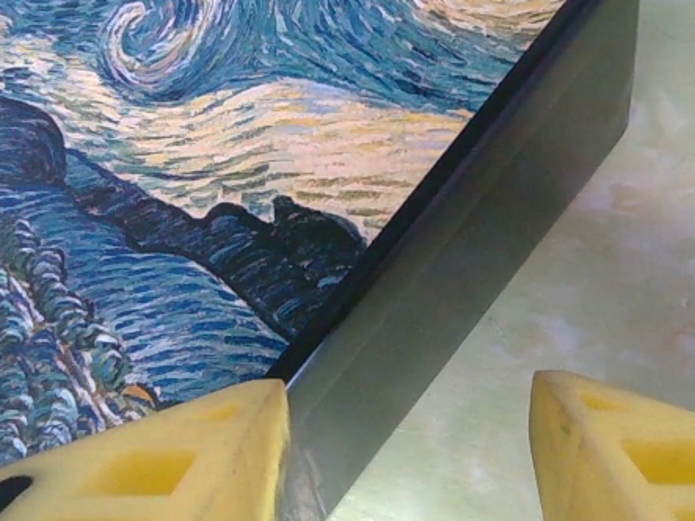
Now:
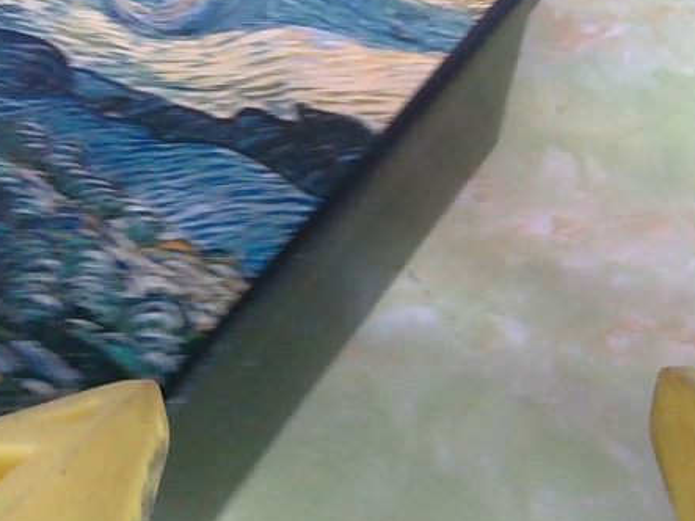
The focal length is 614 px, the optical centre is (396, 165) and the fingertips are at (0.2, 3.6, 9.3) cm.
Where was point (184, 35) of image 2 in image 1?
[170, 99]
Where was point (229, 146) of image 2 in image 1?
[200, 259]
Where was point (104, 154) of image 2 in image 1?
[82, 265]
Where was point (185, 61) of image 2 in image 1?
[168, 138]
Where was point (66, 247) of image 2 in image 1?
[42, 382]
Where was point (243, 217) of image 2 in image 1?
[205, 360]
